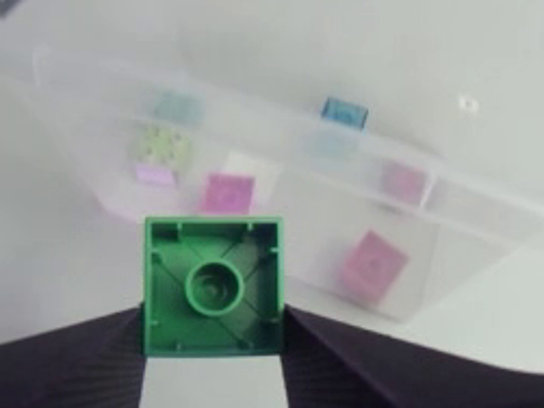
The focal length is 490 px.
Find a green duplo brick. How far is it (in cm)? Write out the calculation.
Pixel: (213, 257)
Edge pixels: (146, 287), (280, 287)
Apparent span = 280 − 146 = 134 px
Actual span ≈ 3.1 cm
Distance = focal length × actual span / apparent span = 490 × 3.1 / 134 = 11.3 cm
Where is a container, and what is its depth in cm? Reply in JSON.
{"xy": [311, 40], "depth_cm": 31.5}
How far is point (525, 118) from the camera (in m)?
0.232
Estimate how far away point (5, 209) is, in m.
0.344
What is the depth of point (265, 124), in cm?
14.4
